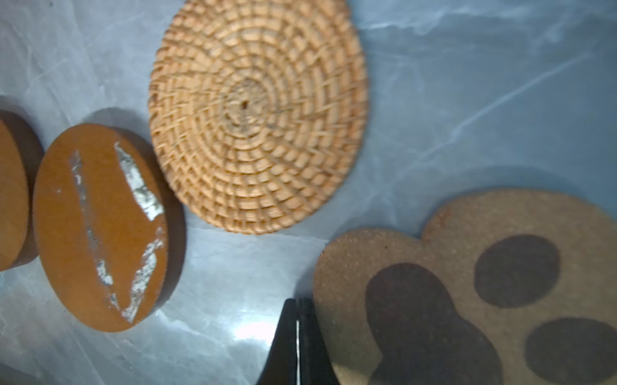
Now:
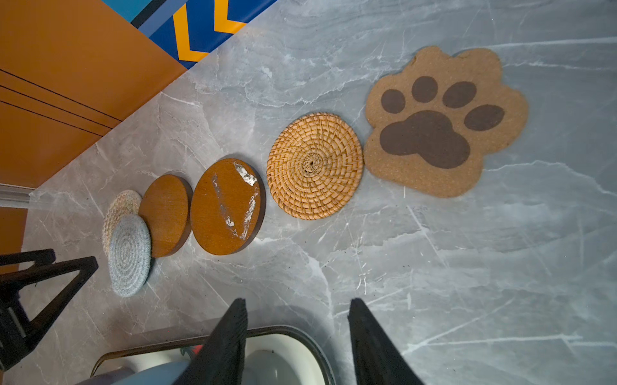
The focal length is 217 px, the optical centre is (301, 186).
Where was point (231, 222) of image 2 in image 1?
[108, 277]
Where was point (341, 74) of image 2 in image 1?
out of view
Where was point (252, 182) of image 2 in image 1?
[151, 212]
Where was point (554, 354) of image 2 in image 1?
out of view
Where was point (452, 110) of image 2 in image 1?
out of view
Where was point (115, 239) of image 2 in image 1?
out of view
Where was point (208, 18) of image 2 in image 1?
out of view
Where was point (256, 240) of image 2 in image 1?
[161, 315]
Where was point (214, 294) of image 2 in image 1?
[87, 364]
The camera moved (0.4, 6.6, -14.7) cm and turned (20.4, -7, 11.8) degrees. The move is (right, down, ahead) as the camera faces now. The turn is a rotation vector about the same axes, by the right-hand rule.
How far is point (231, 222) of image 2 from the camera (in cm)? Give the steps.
Match in image 1: (108, 277)
Lens distortion: small
Without the rotation = (108, 277) rotated by (-20.4, 7, -11.8) degrees = (140, 418)
Disparity in y = 418 - 222 = 196 px
Pixels from centre = 418 - 186 = 232 px
Depth = (focal length × move down - pixels from centre × move ahead) / disparity = (217 × 6.6 - 232 × (-14.7)) / 196 = (1432.2 - (-3410.4)) / 196 = 4842.6 / 196 = 24.7 cm
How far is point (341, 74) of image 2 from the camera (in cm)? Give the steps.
Match in image 1: out of view, so can't triangulate
Estimated depth ≈ 23.7 cm
